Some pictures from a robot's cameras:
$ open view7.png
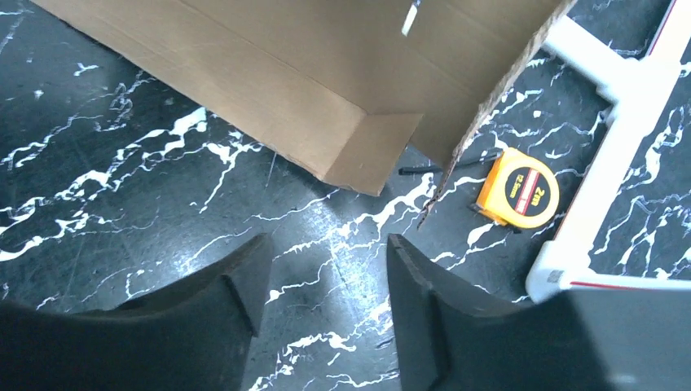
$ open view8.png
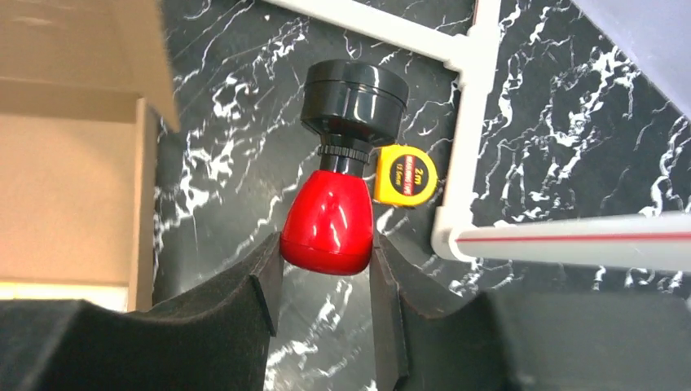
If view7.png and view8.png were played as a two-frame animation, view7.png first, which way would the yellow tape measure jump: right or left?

left

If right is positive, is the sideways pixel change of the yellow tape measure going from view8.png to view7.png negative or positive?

positive

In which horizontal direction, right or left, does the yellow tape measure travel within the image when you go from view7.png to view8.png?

left

